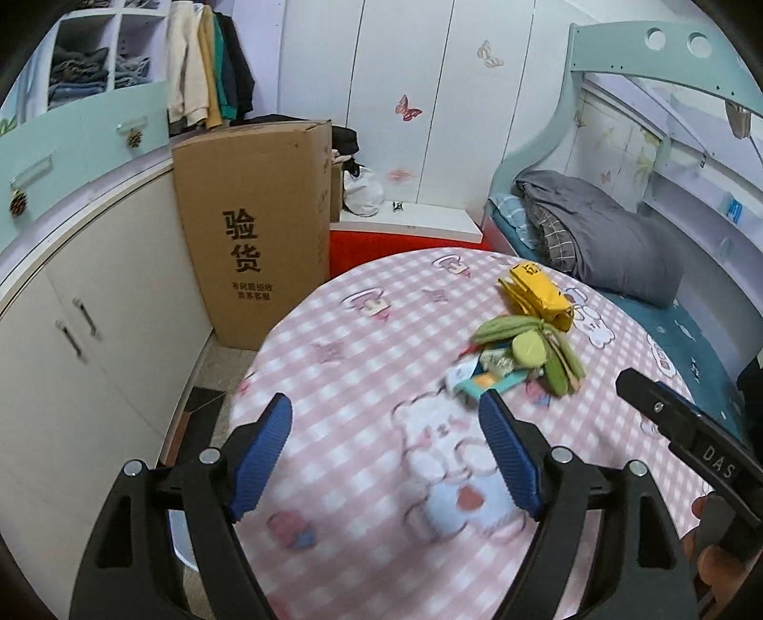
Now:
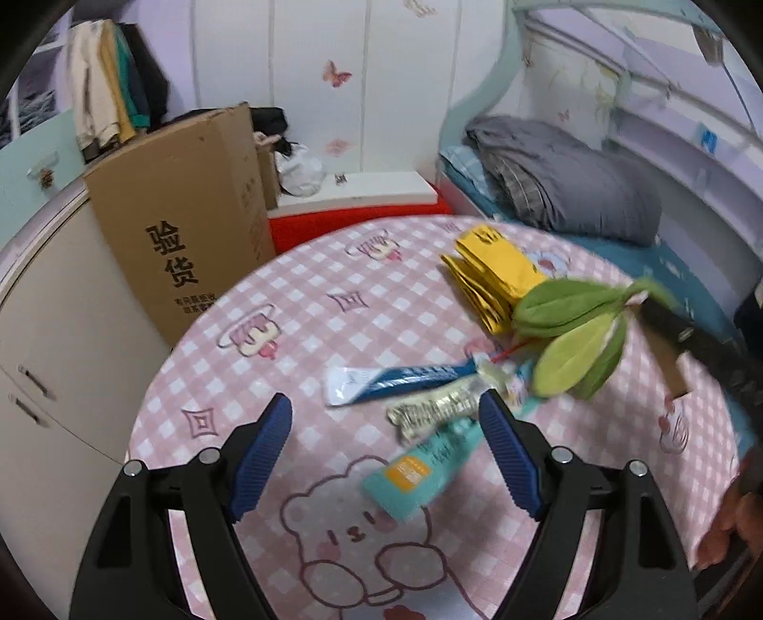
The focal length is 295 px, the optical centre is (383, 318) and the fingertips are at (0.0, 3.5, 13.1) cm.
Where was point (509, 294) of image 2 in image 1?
[541, 306]
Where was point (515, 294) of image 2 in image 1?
[545, 306]
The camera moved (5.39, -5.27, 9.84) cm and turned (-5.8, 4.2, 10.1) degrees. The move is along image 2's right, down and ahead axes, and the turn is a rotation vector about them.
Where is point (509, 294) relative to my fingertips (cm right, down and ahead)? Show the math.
In image 1: (541, 306)
Lens distortion: too large to triangulate
Depth by eye ≈ 18.4 cm
Right of the camera ≈ 8.4 cm
Down from the camera ≈ -1.6 cm
Offset = (right, down, depth) - fingertips = (8.4, -1.6, 18.4) - (0.0, 3.5, 13.1) = (8.4, -5.1, 5.3) cm
If I closed now, would that point be between the fingertips? no
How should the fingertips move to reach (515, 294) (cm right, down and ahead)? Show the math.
In image 1: (545, 306)
Lens distortion: too large to triangulate
Depth by eye ≈ 18.2 cm
Right of the camera ≈ 8.8 cm
Down from the camera ≈ -1.6 cm
Offset = (right, down, depth) - fingertips = (8.8, -1.6, 18.2) - (0.0, 3.5, 13.1) = (8.8, -5.1, 5.1) cm
If I closed now, would that point be between the fingertips? no
